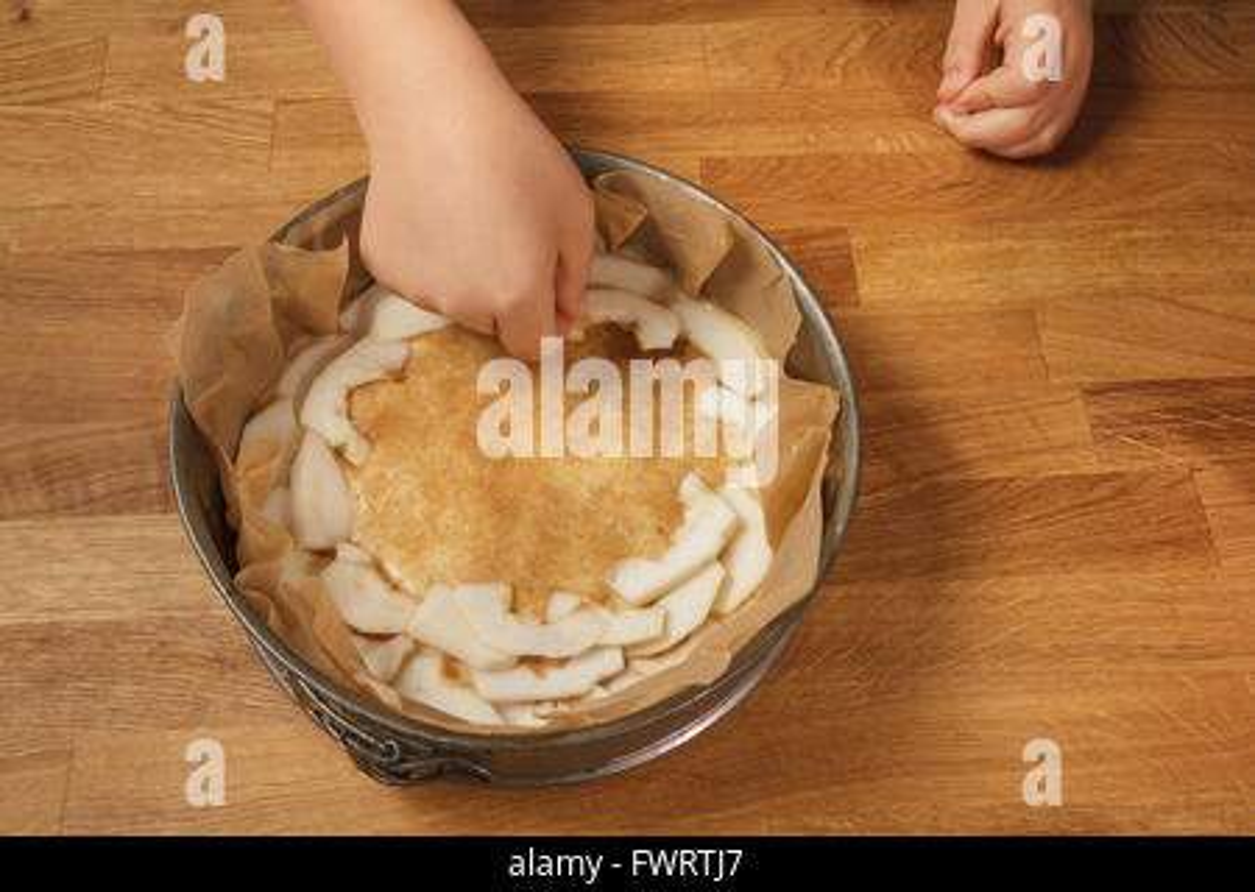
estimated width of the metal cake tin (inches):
9
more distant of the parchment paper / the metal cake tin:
parchment paper
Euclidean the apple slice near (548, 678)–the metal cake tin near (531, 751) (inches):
2
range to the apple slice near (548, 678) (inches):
27
